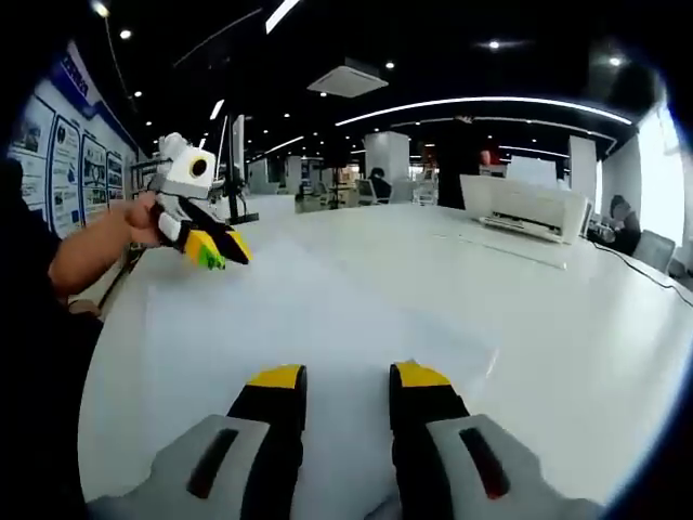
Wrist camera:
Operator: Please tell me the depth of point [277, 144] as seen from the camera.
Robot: Around 4.794 meters.
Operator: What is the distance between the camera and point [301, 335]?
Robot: Around 0.153 meters.
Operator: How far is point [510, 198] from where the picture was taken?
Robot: Around 0.541 meters.
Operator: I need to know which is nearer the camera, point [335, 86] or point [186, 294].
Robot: Point [186, 294].
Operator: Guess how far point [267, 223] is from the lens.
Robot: Around 0.603 meters.
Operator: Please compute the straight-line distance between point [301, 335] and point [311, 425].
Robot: Around 0.074 meters.
